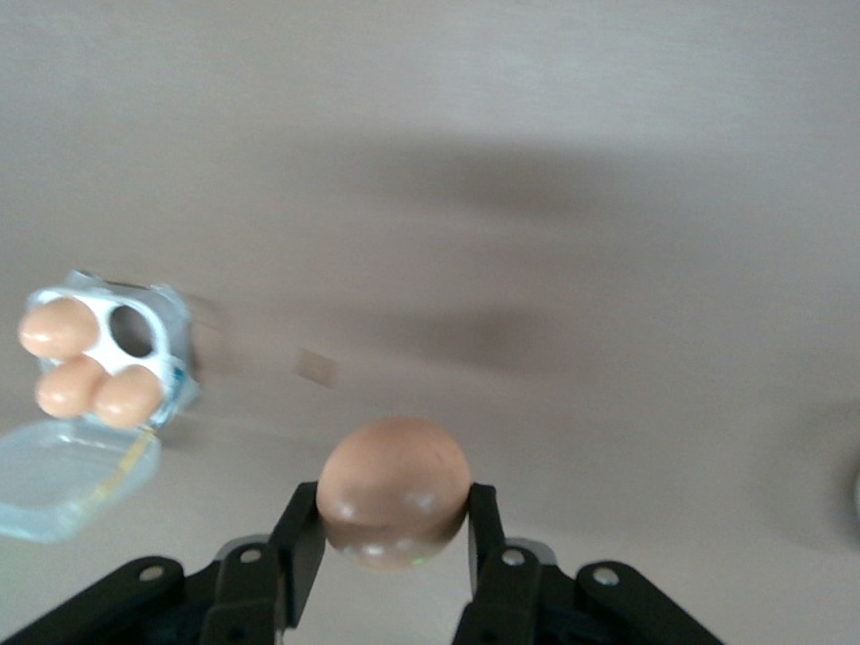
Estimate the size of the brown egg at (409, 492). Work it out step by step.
True size ≈ 4.2 cm
Endpoints: (317, 492), (468, 492)
Apparent size = 468 − 317 = 151 px
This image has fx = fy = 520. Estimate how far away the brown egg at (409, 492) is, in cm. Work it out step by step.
Depth = focal length × true size / apparent size = 520 × 4.2 / 151 = 14.5 cm
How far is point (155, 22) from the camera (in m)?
0.308
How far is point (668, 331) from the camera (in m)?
0.319
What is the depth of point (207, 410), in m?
0.409
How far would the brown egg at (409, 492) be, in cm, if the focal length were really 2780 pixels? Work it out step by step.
Depth = focal length × true size / apparent size = 2780 × 4.2 / 151 = 77.3 cm
